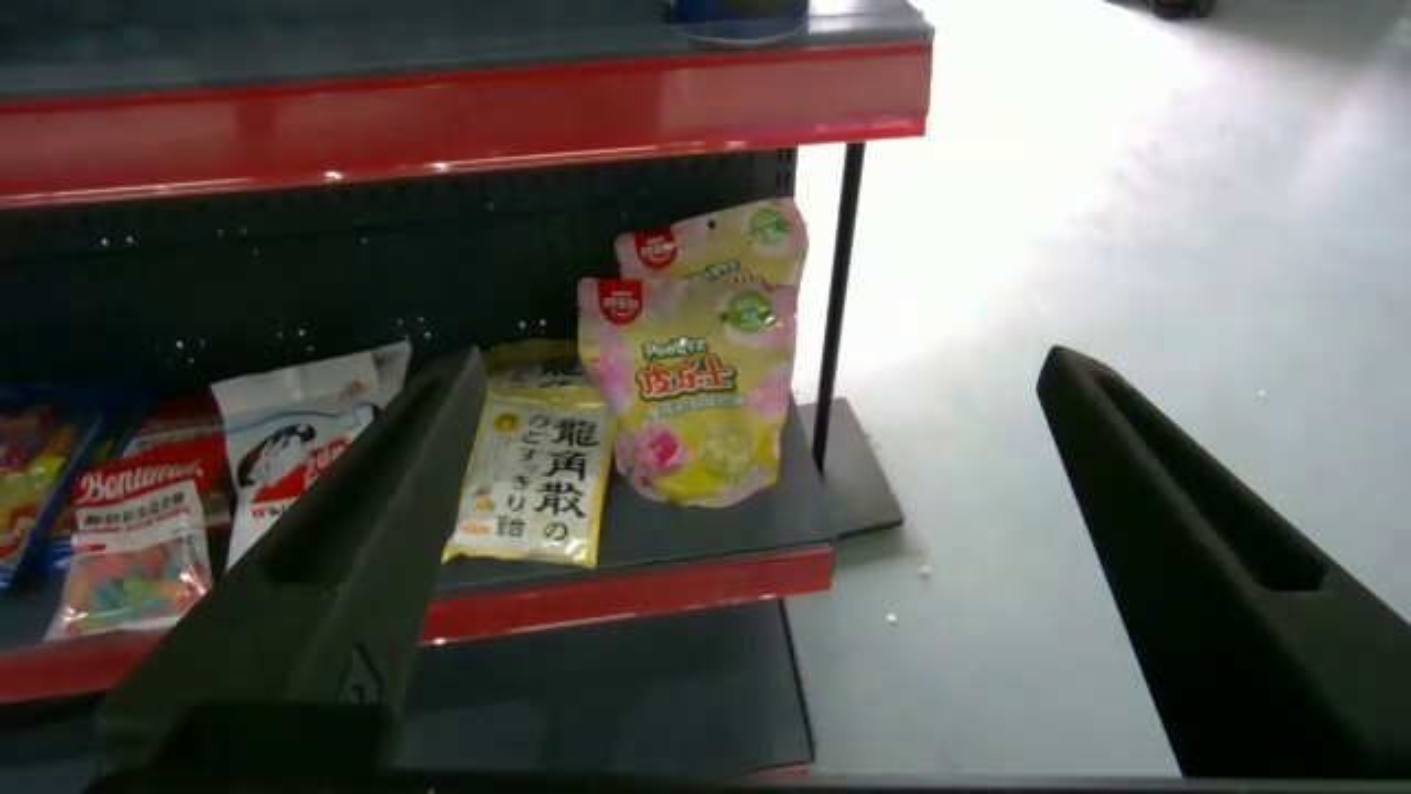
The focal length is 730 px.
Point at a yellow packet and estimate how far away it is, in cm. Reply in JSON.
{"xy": [684, 342], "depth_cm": 56.4}
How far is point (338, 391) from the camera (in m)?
0.684
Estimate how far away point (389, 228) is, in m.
0.679
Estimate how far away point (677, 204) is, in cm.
70.5
